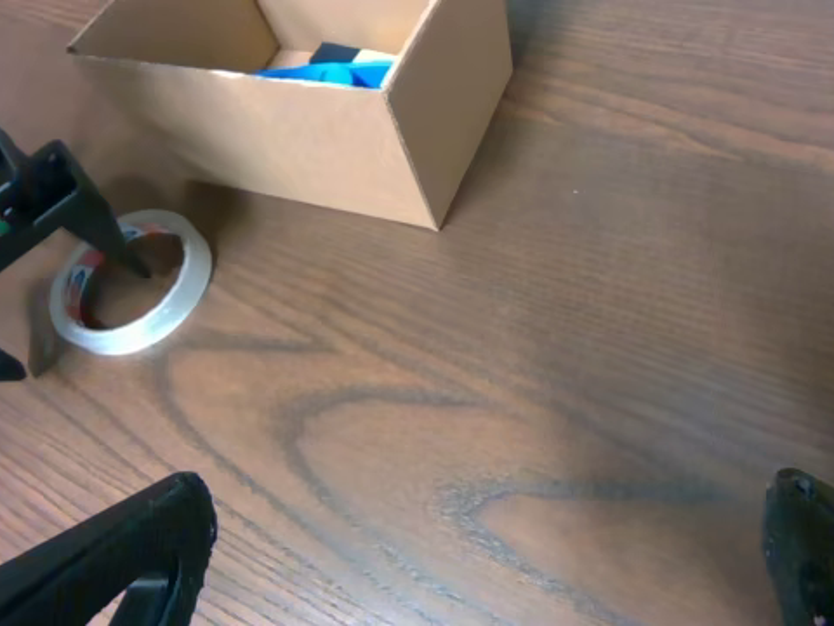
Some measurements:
How far away along the pointing direction is the cardboard at x=362, y=150 from the gripper fingertips? Measure in centimeters. Digits only.
21
You're looking through the wrist camera. How would you move to aim straight at the cardboard at x=362, y=150? Measure in centimeters. Digits only. Use signs: + is right and up.
[-6, 3]
